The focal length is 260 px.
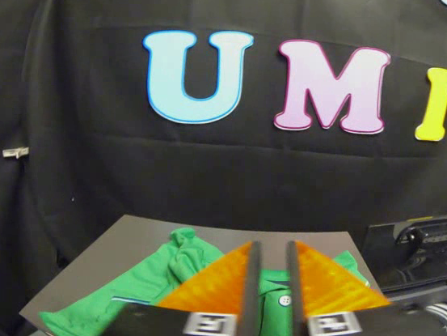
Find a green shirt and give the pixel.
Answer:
(117, 301)

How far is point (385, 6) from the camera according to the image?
0.593 metres

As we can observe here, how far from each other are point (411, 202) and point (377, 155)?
27.8 centimetres

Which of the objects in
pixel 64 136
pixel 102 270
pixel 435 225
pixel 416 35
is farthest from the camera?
pixel 64 136

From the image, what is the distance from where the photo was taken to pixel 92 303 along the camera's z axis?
22.2 cm

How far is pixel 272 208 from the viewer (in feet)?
2.798

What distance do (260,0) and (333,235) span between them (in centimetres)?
75.1

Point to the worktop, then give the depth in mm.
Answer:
(121, 248), 356 mm

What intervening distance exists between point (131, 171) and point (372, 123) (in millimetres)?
806

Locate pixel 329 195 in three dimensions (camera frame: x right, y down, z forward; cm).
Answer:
(34.4, 11.1, 82.3)

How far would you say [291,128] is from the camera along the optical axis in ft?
2.502

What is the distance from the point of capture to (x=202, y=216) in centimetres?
88.2

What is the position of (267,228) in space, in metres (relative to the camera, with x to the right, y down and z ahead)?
(0.144, 0.241, 0.879)

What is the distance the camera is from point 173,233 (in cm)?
38.7

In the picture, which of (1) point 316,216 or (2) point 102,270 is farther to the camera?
(1) point 316,216

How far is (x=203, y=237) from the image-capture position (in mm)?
409

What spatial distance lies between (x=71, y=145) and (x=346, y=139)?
37.07 inches

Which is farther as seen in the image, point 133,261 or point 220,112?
point 220,112

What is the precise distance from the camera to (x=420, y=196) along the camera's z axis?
31.31 inches
